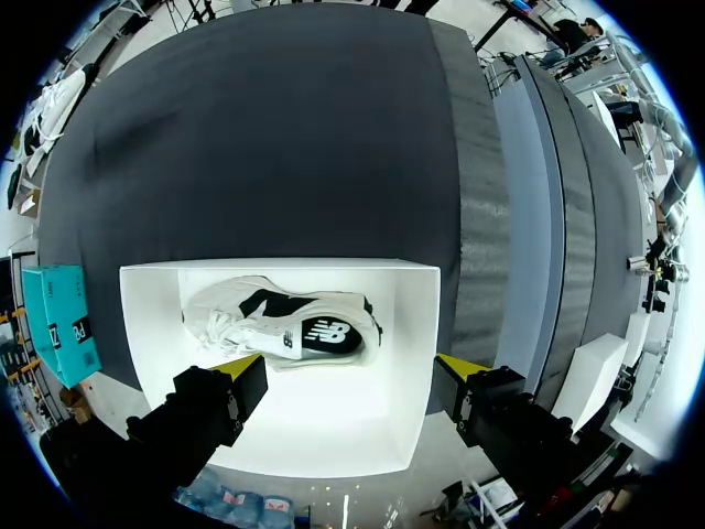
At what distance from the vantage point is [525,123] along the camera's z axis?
0.388 m

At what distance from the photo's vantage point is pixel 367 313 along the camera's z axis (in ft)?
0.949

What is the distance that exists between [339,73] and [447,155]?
0.826 feet

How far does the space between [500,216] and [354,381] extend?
0.408 metres

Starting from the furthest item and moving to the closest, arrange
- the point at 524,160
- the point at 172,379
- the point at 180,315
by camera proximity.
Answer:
the point at 524,160, the point at 180,315, the point at 172,379

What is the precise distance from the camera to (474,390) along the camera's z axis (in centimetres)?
6.5

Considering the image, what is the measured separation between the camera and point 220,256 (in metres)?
0.327

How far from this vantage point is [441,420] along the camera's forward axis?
0.379m

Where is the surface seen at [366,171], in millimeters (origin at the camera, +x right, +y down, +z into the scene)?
(24, -153, 339)

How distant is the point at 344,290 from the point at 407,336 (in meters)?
0.116

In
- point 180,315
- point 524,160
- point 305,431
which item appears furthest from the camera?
point 524,160

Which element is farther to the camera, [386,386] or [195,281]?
[386,386]

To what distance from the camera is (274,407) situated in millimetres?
355

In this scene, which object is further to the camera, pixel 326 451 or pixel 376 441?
pixel 376 441

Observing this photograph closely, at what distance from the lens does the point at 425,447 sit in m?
0.381

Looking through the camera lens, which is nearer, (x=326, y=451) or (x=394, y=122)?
(x=326, y=451)

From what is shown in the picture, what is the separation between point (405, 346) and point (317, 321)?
128 mm

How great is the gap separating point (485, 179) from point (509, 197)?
0.235ft

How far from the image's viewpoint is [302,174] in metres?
0.329

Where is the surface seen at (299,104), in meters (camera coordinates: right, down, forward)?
(-0.088, -0.281, 0.315)

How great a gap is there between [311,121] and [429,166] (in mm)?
209

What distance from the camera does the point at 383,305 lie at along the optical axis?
36.1cm

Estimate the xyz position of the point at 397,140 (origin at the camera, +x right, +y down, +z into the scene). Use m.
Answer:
(0.077, -0.215, 0.338)
